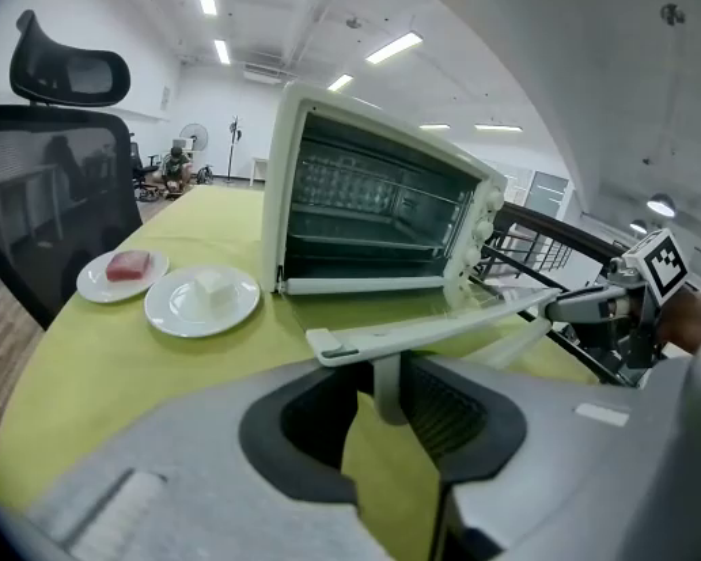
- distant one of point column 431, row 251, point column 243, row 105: point column 243, row 105
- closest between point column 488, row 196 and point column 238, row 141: point column 488, row 196
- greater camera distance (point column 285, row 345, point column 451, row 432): point column 285, row 345
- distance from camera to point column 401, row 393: 0.109 metres
